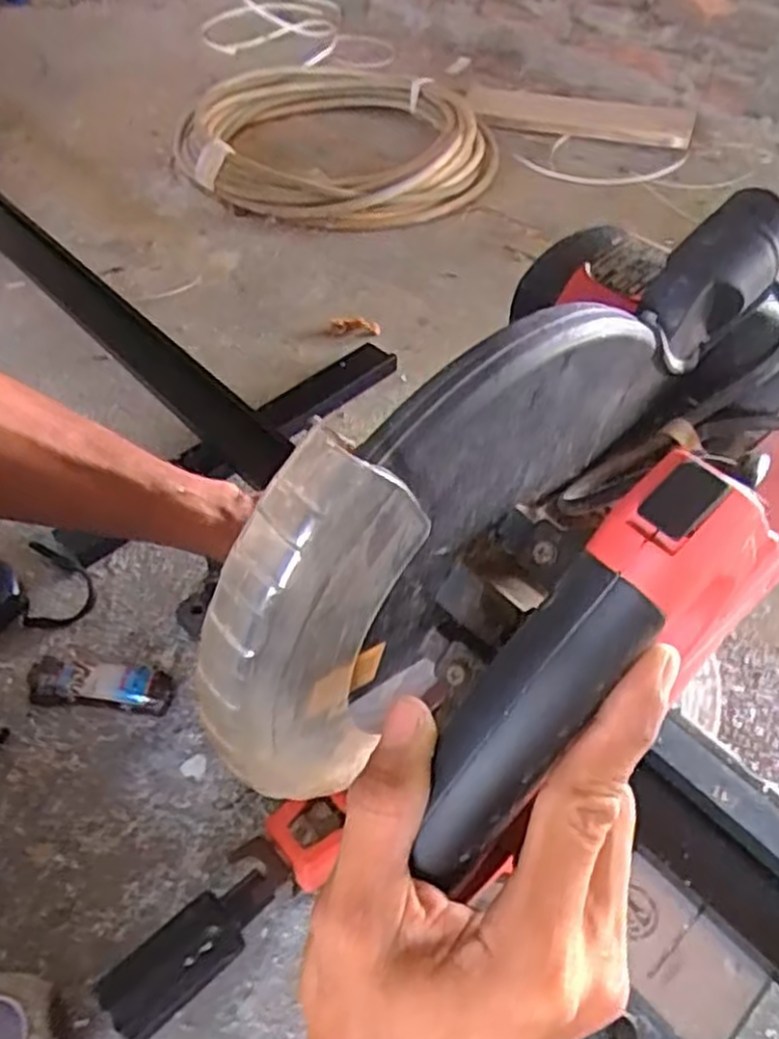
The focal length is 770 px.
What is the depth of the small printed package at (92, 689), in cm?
57.4
